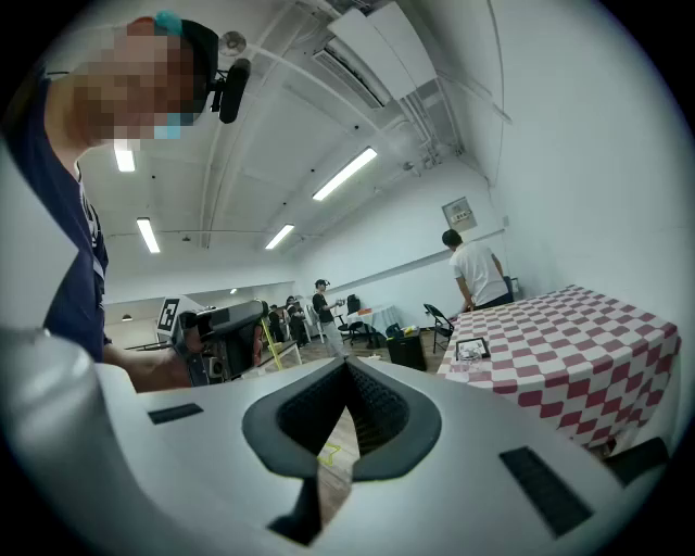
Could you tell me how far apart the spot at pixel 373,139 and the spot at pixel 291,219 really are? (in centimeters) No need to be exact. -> 265
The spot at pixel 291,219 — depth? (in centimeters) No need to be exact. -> 391
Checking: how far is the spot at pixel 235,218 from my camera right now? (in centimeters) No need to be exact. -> 324
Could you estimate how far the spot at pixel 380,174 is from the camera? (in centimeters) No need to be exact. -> 286
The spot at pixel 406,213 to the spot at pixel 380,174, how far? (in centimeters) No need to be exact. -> 92
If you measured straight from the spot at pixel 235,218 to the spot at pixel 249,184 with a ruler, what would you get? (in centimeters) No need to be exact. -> 118
